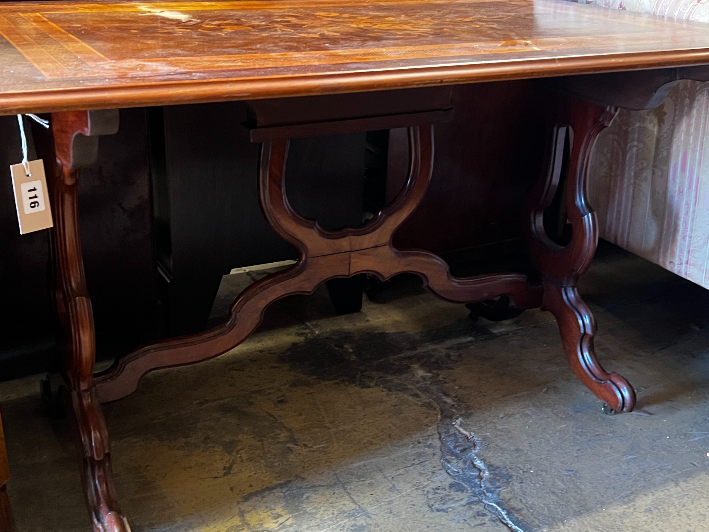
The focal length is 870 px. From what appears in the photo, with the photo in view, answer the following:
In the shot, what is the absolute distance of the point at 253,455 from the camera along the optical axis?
178cm

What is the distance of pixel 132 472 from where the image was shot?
5.59 ft

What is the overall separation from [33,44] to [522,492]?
3.91 feet

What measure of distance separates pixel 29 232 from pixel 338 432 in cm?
76

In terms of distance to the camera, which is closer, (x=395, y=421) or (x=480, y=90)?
(x=395, y=421)

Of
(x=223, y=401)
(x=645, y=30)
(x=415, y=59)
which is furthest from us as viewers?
(x=223, y=401)

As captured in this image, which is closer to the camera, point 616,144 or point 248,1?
point 248,1

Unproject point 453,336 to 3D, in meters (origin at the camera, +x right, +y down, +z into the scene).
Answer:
(0.26, 0.19, 2.30)

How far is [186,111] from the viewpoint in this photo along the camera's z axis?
1.88 metres

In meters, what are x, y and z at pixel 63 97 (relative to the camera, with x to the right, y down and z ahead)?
(-0.35, -0.20, 1.04)

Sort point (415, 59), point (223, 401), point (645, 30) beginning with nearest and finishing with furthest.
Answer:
point (415, 59), point (645, 30), point (223, 401)

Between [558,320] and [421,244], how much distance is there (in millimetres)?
485

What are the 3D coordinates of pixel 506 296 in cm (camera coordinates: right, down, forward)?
(39, 8, 224)

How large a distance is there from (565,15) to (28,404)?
1.43m

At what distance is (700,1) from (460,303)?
94 centimetres

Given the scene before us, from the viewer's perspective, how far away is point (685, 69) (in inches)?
65.8

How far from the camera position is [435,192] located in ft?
7.79

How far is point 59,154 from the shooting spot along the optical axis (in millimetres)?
1315

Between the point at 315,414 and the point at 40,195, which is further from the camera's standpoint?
the point at 315,414

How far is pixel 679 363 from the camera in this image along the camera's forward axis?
2.21 metres

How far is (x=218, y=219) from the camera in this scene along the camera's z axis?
80.5 inches

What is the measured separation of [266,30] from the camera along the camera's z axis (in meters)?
1.51

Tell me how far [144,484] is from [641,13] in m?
1.42
